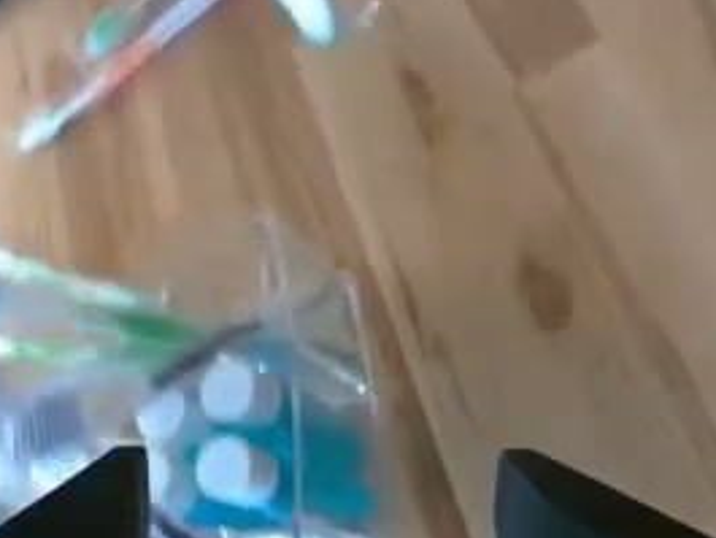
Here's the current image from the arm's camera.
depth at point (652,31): 396mm
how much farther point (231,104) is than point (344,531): 152mm
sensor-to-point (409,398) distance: 381mm
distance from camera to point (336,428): 347mm
